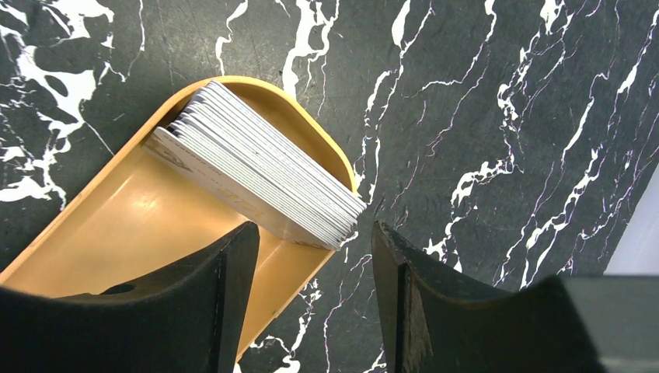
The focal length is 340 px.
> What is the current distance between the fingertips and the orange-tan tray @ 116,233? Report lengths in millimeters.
About 99 millimetres.
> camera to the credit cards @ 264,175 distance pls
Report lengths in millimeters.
Depth: 128 millimetres.
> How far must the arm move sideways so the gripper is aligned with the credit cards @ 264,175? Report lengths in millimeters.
17 millimetres to the left, approximately.
